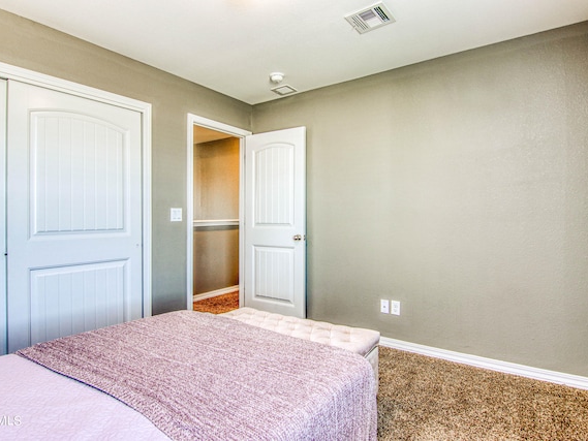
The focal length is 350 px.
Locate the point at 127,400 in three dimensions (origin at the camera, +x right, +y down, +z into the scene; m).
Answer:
(-0.51, 0.55, 1.04)

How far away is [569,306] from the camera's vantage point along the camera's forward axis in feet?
7.84

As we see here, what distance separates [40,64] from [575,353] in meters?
4.03

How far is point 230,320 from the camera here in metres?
1.93

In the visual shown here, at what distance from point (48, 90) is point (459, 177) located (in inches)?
119

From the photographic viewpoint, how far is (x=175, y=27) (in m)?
2.31

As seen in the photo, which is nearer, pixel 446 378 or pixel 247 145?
pixel 446 378

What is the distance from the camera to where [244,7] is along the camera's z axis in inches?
82.5

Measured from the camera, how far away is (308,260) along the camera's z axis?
353cm

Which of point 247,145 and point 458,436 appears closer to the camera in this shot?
point 458,436

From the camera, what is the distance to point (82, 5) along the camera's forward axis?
6.75ft

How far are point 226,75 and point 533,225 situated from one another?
270 centimetres

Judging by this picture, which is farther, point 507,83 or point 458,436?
point 507,83

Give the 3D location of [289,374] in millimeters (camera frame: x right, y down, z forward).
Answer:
(-17, 567, 1276)

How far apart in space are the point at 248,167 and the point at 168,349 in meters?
2.57

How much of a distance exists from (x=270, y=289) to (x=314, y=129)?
5.59ft

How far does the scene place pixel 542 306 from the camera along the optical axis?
97.1 inches

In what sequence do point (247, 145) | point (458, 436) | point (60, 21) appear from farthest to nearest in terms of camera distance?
1. point (247, 145)
2. point (60, 21)
3. point (458, 436)

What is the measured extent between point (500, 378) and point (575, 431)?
23.9 inches

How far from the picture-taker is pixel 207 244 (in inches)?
192

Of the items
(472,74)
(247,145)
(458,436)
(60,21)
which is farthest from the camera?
(247,145)

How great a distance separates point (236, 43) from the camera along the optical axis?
8.32 feet

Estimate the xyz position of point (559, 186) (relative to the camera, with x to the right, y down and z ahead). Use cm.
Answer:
(179, -23, 241)
